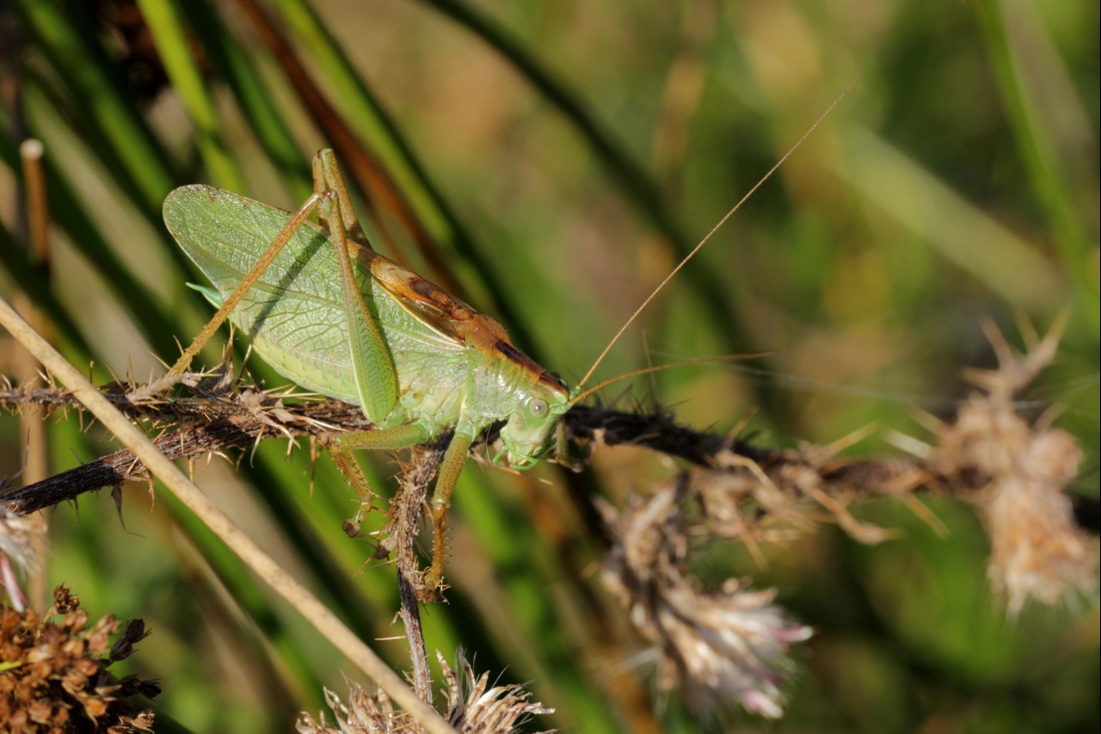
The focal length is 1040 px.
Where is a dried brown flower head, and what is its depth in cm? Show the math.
Location: (458, 711)
Endpoints: (299, 718), (553, 709)
Size in pixels = √((553 − 299)² + (718 − 709)²) = 254 px
Physical size ≈ 2.3 cm
Depth = focal length × physical size ÷ size in pixels = 1040 × 2.3 ÷ 254 = 9.4 cm
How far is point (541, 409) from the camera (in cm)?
12.6
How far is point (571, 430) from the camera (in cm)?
13.0
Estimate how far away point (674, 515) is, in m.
0.134
